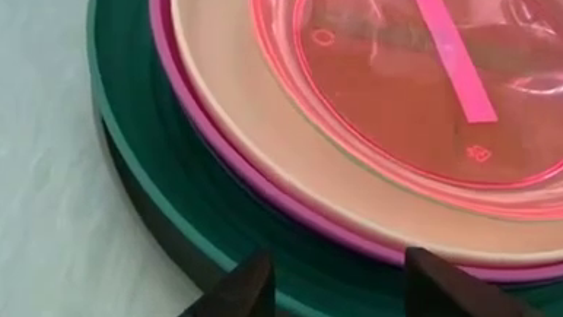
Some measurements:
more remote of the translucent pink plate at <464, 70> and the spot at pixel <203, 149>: the translucent pink plate at <464, 70>
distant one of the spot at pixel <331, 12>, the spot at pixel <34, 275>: the spot at pixel <331, 12>
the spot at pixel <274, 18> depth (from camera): 175 millimeters
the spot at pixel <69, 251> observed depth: 164 millimeters
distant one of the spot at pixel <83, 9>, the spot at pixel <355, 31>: the spot at pixel <83, 9>
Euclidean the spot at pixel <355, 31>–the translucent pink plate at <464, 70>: 44 millimeters
